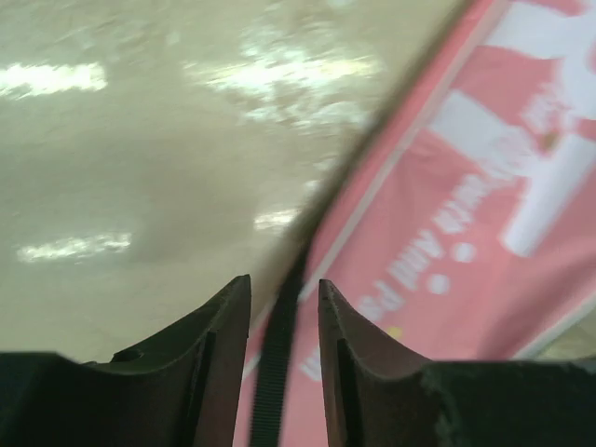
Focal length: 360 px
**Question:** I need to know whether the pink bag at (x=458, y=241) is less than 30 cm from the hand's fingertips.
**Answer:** yes

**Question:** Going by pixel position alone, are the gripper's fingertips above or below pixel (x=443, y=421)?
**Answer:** In the image, the gripper's fingertips are above pixel (x=443, y=421).

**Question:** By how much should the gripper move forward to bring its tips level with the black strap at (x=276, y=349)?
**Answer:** Something like 0.4 in.

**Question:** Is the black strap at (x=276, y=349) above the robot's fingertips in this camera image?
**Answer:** No.

